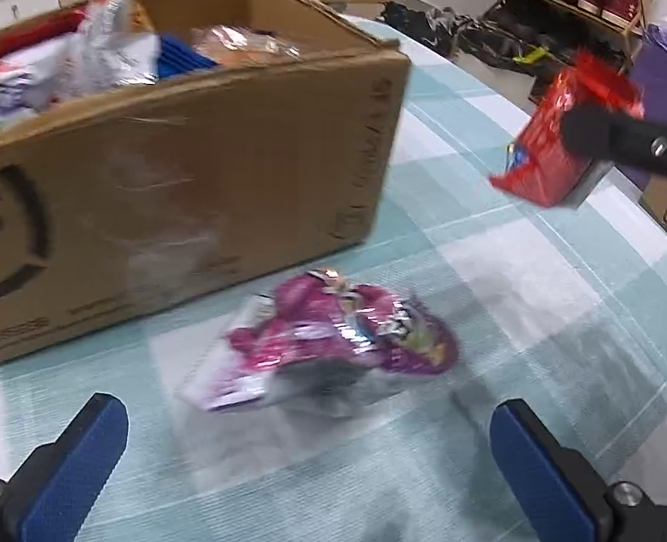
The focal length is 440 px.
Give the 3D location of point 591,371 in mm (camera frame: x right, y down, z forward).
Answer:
(150, 57, 220)

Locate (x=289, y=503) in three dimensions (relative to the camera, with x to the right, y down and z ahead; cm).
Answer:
(-1.7, 9.4, 16.1)

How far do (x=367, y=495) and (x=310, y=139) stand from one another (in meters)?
0.147

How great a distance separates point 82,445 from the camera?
0.259ft

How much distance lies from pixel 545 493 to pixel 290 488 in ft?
0.384

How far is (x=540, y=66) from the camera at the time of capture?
1.465 meters

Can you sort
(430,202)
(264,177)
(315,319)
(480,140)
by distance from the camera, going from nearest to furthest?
(315,319), (264,177), (430,202), (480,140)

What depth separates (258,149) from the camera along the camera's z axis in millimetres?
157

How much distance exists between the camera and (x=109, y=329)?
0.199 meters

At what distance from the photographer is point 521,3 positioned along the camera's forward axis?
210.7 centimetres

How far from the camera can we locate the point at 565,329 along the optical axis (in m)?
0.238

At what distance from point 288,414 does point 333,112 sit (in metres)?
0.129

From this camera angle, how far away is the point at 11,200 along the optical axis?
0.117 m

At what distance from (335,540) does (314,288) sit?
102 millimetres

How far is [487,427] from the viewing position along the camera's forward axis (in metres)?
0.192

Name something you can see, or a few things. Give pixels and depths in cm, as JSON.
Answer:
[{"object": "purple packet", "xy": [335, 336], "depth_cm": 13.7}]

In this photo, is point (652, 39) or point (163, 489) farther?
point (652, 39)

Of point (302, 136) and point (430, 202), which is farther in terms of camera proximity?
point (430, 202)
